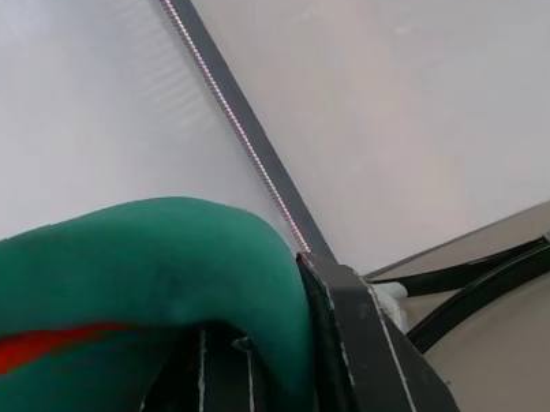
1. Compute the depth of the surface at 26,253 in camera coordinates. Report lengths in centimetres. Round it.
~8 centimetres
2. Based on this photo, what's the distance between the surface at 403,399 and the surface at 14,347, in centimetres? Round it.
~6 centimetres
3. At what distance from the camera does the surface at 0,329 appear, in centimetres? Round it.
~8 centimetres
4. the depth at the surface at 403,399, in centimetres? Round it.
~6 centimetres
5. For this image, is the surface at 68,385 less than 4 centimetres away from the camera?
no
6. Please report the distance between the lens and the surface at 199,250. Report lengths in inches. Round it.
~3 inches
